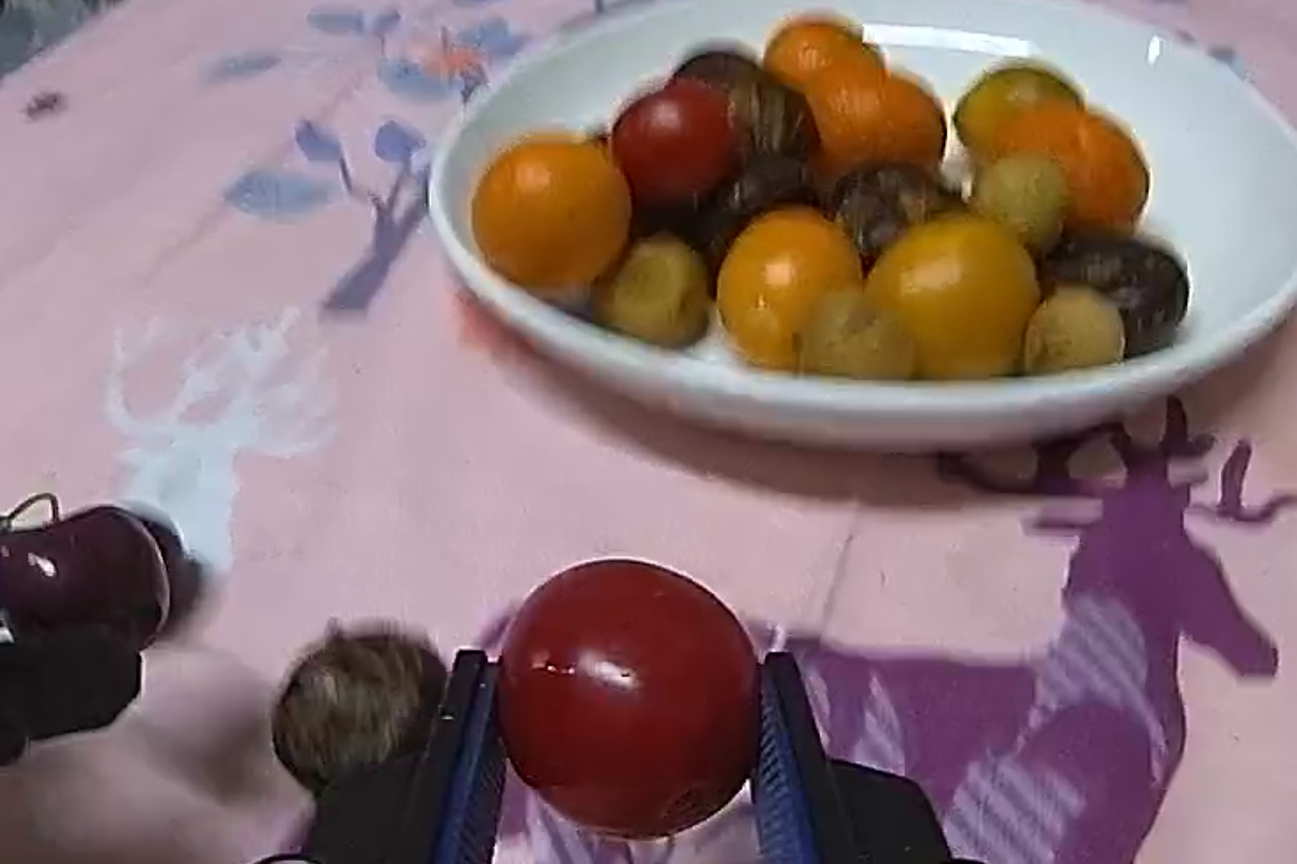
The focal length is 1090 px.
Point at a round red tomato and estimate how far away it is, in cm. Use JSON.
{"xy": [626, 677], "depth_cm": 10.9}
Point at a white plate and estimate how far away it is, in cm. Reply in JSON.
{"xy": [1236, 191], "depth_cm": 27.6}
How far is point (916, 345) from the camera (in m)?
0.23
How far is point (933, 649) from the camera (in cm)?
20.1
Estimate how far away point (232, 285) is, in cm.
33.4
